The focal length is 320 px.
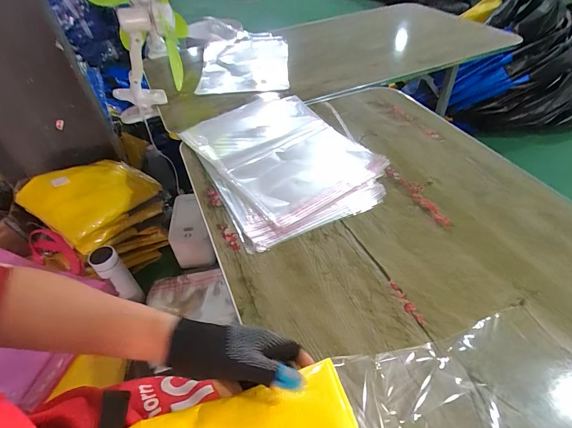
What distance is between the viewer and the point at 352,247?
521mm

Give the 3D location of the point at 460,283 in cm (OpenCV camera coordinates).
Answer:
(25.2, 10.1, 46.8)

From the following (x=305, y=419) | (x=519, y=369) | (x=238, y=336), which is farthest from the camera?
(x=519, y=369)

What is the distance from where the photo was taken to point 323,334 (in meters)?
0.422

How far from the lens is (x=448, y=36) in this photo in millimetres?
1200

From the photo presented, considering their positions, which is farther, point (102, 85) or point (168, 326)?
point (102, 85)

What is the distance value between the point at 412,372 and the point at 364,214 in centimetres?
26.5

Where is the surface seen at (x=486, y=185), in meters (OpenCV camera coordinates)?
(0.376, -0.054, 0.610)

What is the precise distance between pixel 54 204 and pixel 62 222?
0.166 feet

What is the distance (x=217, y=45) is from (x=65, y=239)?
30.35 inches

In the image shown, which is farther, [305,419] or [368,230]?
[368,230]

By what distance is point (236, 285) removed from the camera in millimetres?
479

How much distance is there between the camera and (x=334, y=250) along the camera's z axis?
0.520 meters

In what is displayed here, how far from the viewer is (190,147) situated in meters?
0.703

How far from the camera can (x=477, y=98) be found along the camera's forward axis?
4.788 ft

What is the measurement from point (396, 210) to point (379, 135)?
23.9cm

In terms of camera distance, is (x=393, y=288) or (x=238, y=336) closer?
(x=238, y=336)

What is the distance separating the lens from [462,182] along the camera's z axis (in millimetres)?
618

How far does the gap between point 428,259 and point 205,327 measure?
34.9 centimetres

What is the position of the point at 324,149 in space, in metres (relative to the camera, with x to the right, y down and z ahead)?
(0.083, -0.139, 0.698)

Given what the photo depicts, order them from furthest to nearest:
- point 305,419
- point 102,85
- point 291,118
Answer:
point 102,85 > point 291,118 > point 305,419

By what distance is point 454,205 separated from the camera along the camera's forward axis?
57.6 centimetres

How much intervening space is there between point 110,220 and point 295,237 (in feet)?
1.876
